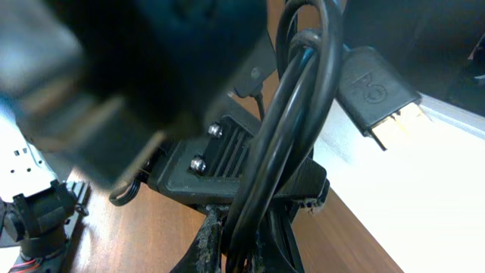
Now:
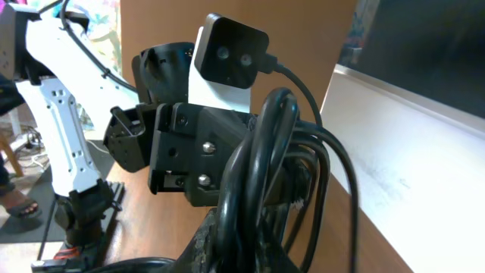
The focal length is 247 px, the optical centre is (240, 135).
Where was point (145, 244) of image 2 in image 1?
[118, 247]
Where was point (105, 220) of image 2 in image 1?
[69, 225]
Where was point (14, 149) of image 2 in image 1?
out of view
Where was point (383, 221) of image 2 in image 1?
[357, 202]
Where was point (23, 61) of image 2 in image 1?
moved
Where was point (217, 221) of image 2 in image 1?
on the gripper
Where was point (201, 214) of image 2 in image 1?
[178, 209]
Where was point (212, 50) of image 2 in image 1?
moved
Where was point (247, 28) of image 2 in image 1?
moved
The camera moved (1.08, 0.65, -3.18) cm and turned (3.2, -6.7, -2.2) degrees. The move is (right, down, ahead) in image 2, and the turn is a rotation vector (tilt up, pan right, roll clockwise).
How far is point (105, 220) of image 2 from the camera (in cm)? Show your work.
Match in image 1: (69, 225)
Lens distortion: small
Without the rotation = (69, 225) rotated by (-3.2, 6.7, 2.2) degrees = (102, 228)
Disparity in y = 228 - 220 = 8 px, too small to triangulate
Depth by eye ≈ 58.2 cm
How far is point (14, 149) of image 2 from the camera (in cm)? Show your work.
Match in image 1: out of view, so can't triangulate
Depth by eye ≈ 207.7 cm
